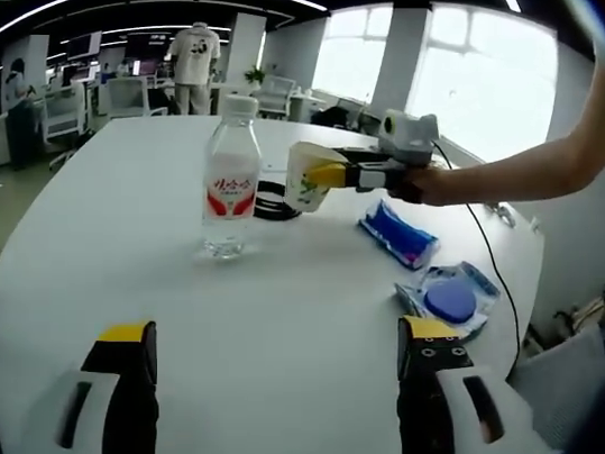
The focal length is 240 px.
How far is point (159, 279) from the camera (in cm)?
22.7
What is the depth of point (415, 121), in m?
0.242
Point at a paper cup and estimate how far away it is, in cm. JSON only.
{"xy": [303, 197], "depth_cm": 30.9}
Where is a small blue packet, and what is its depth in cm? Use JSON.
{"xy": [405, 242], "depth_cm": 33.7}
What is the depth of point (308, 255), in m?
0.302
